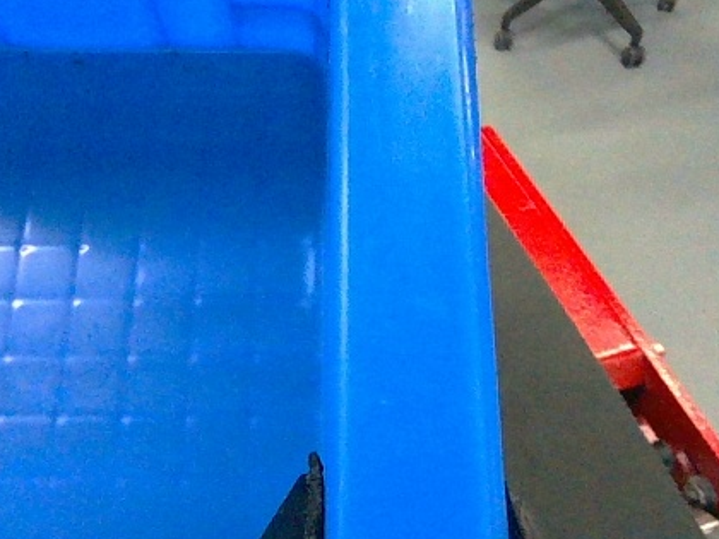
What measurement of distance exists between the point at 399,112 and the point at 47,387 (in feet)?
0.615

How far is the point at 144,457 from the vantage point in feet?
0.704

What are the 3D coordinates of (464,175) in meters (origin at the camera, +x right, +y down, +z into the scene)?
(0.012, -0.010, 0.079)

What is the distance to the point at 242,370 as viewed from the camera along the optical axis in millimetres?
228

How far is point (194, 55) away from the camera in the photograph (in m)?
0.257

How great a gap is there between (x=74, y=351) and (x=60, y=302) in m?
0.020

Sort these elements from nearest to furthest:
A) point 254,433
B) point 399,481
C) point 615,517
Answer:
point 399,481, point 254,433, point 615,517

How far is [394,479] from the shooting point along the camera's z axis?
0.220ft

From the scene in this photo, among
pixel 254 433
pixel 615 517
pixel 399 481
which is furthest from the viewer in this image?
pixel 615 517

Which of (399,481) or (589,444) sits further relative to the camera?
(589,444)

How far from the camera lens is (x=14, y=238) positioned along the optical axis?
9.85 inches

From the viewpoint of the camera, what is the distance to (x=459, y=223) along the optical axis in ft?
0.251

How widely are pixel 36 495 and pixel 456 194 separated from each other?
0.190 metres

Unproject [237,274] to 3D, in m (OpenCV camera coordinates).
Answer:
(-0.044, 0.002, 0.244)

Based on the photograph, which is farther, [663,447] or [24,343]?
[663,447]

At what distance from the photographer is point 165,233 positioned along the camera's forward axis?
0.823 feet

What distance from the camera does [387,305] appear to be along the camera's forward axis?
73 millimetres

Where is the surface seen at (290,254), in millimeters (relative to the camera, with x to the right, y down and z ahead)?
(-25, -5, 248)

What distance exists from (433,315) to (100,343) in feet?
0.614

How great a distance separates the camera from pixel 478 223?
77 millimetres

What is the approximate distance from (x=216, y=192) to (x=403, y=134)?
187mm

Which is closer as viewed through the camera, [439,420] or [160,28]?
[439,420]

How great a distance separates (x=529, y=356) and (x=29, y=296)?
26.8 cm
